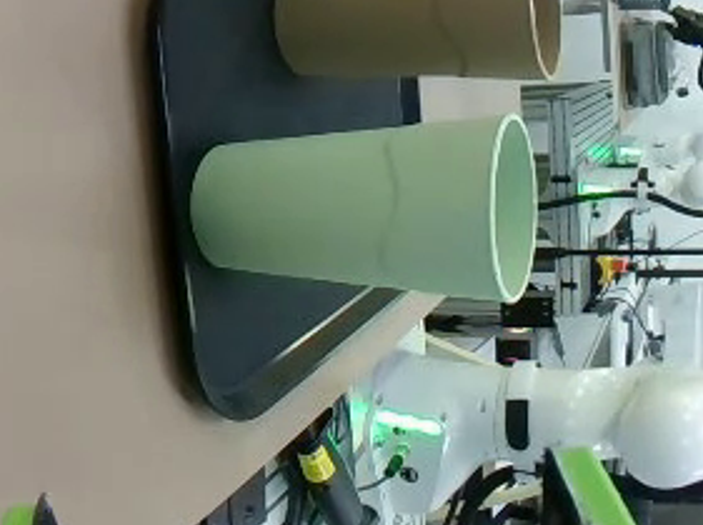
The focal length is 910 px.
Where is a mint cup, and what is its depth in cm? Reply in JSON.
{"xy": [424, 208], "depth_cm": 38.9}
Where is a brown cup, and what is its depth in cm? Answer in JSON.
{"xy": [469, 8], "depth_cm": 46.8}
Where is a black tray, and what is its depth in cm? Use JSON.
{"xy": [258, 331], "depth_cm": 51.6}
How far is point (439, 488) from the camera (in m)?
0.952
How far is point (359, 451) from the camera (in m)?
0.899
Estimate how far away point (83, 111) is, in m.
0.383
